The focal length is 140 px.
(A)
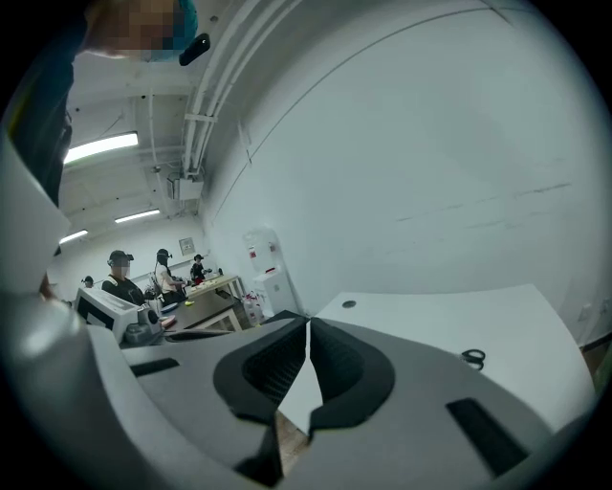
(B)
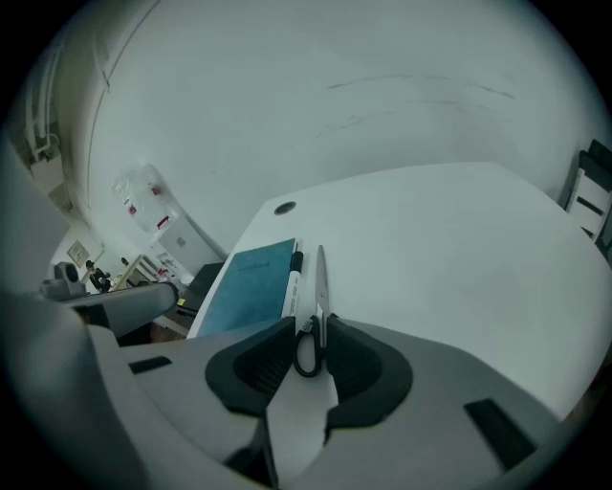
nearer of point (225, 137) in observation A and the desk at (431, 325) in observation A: the desk at (431, 325) in observation A
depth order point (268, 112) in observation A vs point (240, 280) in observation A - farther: point (240, 280) in observation A
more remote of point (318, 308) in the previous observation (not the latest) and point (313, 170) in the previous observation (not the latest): point (318, 308) in the previous observation (not the latest)
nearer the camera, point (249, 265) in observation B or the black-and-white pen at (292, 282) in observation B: the black-and-white pen at (292, 282) in observation B
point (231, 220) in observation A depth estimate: 226.7cm
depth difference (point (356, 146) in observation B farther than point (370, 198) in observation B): 21.2cm
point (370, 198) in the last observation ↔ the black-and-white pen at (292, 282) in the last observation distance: 25.1cm
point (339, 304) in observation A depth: 66.6cm
